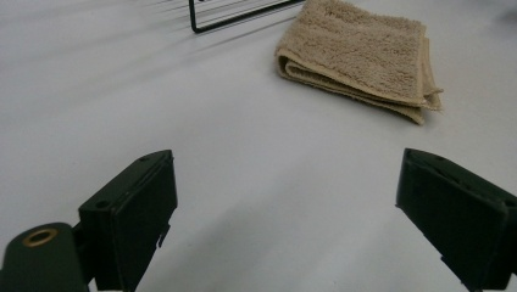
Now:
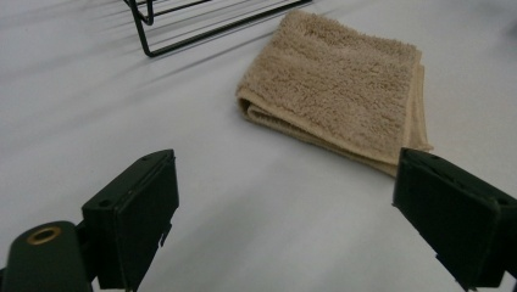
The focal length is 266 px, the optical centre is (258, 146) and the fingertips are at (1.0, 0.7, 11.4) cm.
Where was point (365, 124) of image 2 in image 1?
[383, 77]
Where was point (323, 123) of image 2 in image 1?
[350, 74]
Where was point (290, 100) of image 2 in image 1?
[321, 58]
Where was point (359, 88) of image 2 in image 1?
[375, 52]
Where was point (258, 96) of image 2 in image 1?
[295, 54]
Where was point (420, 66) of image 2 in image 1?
[425, 38]
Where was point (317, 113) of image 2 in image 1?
[344, 67]
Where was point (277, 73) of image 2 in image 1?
[307, 40]
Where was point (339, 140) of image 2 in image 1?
[364, 87]
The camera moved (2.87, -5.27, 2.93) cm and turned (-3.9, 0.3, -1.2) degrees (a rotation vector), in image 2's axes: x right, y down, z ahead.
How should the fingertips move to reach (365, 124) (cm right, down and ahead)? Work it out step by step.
In image 1: (383, 77)
Lens distortion: small
Without the rotation = (383, 77) rotated by (3.9, -0.3, 1.2) degrees = (385, 60)
Shift in y = 60 - 124 = -64 px
Pixels from centre = 60 - 146 = -86 px
Depth = (focal length · move down - pixels from centre · move ahead) / shift = (266 · (-5.27) - (-86) · 2.93) / (-64) = (-1401.82 - (-251.98)) / (-64) = -1149.84 / (-64) = 18.0 cm
Right of the camera = (x - centre x) · depth / focal length = (365 - 258) · 18.0 / 266 = 7.2 cm
Down from the camera = (y - centre y) · depth / focal length = (124 - 146) · 18.0 / 266 = -1.5 cm
Offset = (right, down, depth) - fingertips = (7.2, -1.5, 18.0) - (1.0, 0.7, 11.4) = (6.2, -2.2, 6.6) cm
Would the fingertips close on that exact spot? no
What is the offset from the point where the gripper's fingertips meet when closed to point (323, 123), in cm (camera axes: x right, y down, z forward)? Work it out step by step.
In image 1: (350, 74)
Lens distortion: small
Without the rotation = (350, 74) rotated by (3.9, -0.3, 1.2) degrees = (352, 56)
Shift in y = 56 - 123 = -67 px
Pixels from centre = 56 - 146 = -90 px
Depth = (focal length · move down - pixels from centre · move ahead) / shift = (266 · (-5.27) - (-90) · 2.93) / (-67) = (-1401.82 - (-263.7)) / (-67) = -1138.12 / (-67) = 17.0 cm
Right of the camera = (x - centre x) · depth / focal length = (323 - 258) · 17.0 / 266 = 4.2 cm
Down from the camera = (y - centre y) · depth / focal length = (123 - 146) · 17.0 / 266 = -1.5 cm
Offset = (right, down, depth) - fingertips = (4.2, -1.5, 17.0) - (1.0, 0.7, 11.4) = (3.2, -2.2, 5.6) cm
Would the fingertips close on that exact spot? no
